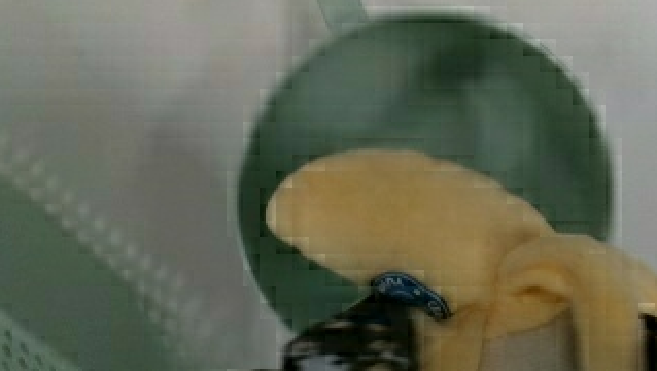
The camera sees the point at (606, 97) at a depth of 27.8 cm.
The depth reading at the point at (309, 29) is 30.0 cm.
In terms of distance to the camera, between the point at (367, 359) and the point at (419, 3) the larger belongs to the point at (419, 3).
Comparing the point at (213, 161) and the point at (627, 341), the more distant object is the point at (213, 161).
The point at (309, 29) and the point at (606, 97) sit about 13.8 cm from each other.
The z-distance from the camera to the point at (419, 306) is 15.5 cm.
